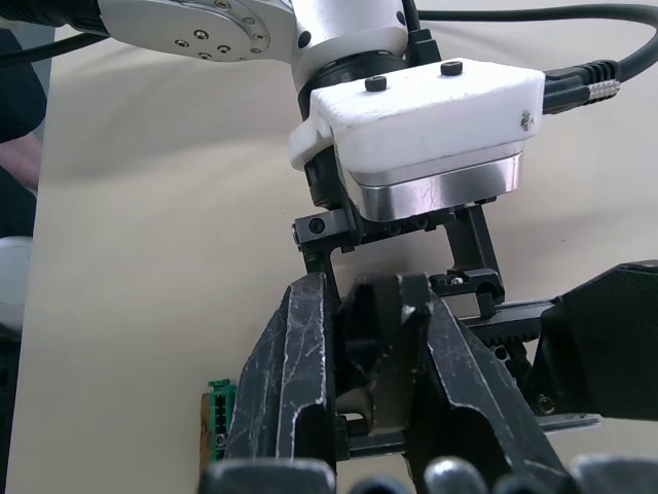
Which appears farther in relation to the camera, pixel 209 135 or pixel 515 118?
pixel 209 135

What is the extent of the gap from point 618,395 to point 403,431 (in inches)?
1.94

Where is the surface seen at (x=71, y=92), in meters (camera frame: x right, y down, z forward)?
(-0.160, -0.093, 0.241)

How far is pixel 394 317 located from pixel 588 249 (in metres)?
0.154

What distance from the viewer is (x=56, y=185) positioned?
217mm

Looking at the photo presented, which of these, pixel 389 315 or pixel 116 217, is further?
pixel 116 217

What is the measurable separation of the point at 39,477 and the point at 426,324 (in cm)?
18.9

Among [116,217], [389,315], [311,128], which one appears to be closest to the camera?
[389,315]

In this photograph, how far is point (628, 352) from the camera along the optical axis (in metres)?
0.083

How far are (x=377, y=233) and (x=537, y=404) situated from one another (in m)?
0.070

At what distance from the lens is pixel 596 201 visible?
0.617 feet

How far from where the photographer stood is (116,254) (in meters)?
0.199

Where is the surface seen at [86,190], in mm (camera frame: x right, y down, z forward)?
(-133, -29, 215)

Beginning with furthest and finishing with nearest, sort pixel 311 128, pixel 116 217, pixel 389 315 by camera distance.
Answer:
pixel 116 217 → pixel 311 128 → pixel 389 315

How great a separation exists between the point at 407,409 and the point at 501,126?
2.34 inches

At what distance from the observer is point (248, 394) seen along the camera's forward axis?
0.062 meters

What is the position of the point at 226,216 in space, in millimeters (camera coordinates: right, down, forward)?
(-54, -14, 203)

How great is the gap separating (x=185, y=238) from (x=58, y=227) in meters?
0.071

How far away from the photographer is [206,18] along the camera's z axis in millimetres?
159

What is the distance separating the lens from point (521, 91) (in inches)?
3.16

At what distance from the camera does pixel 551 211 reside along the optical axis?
18.8cm

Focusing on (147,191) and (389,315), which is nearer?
(389,315)

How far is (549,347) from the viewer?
0.110 m
